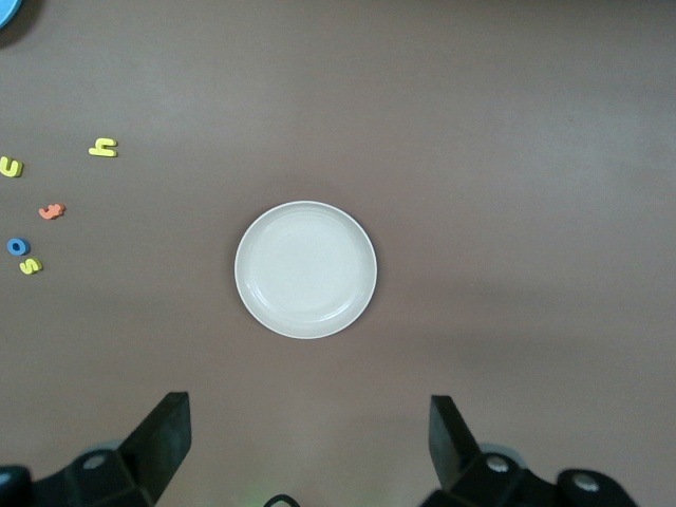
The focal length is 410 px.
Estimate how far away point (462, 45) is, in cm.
54.0
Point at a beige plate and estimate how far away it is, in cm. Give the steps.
Pixel: (305, 270)
Edges: (235, 269), (377, 269)
Apparent span = 377 - 235 = 142 px
Actual span ≈ 20.1 cm
Distance = focal length · actual span / apparent span = 410 · 20.1 / 142 = 58.0 cm
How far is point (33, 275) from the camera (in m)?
0.595
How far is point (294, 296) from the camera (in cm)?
60.0
